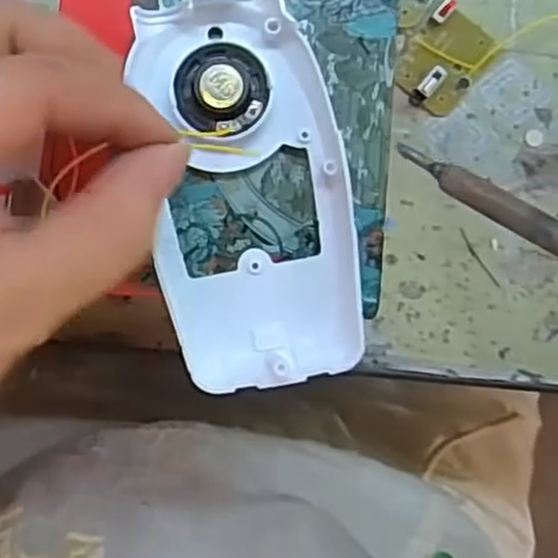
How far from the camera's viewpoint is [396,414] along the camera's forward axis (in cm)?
44.8

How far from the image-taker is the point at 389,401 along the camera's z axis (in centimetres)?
45.0

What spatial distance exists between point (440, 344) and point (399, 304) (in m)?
0.023

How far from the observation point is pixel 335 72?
0.217m

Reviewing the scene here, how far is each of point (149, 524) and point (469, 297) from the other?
0.158m

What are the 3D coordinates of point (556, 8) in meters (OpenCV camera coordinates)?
(0.121, -0.120, 0.315)

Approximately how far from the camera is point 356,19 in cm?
21.6

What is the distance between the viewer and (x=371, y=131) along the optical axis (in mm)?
220

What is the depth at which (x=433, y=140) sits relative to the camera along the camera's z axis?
12.46 inches

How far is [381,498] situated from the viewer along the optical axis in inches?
14.49

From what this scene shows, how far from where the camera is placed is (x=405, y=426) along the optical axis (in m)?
0.446

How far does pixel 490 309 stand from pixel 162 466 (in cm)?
15.2

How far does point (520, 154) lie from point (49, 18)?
0.229 m

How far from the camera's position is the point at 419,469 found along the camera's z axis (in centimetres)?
44.1

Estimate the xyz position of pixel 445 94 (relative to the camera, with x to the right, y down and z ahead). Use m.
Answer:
(0.072, -0.082, 0.314)

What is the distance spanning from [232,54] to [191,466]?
184 mm

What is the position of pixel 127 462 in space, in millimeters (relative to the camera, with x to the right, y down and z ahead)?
(-65, 73, 312)
